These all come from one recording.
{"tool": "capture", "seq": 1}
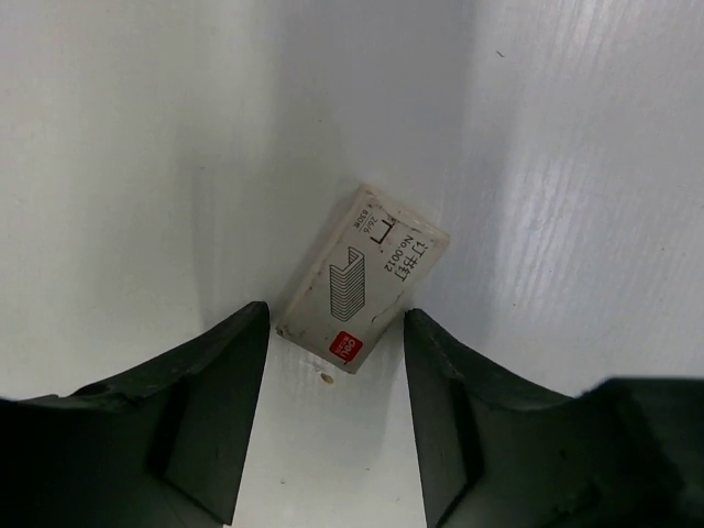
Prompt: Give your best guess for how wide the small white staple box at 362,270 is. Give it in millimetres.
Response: About 31 mm.

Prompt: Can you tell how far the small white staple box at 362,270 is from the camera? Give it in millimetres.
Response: The camera is 133 mm from the small white staple box at 362,270.

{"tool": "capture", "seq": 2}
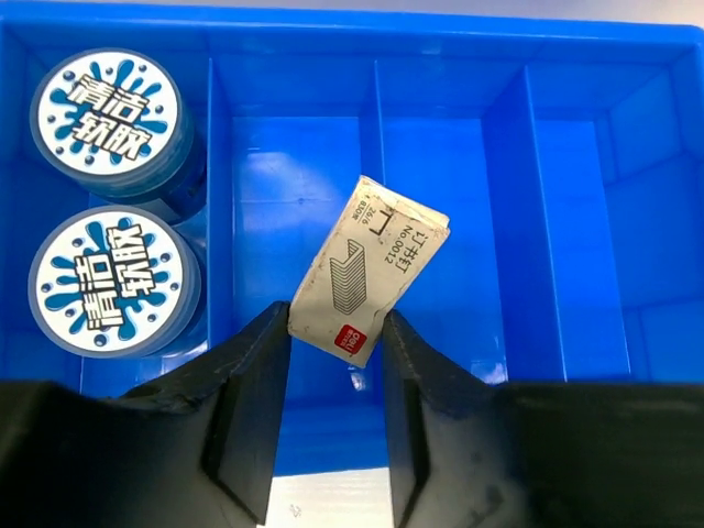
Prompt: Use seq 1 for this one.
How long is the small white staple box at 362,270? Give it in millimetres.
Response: I'd put the small white staple box at 362,270 at 55 mm.

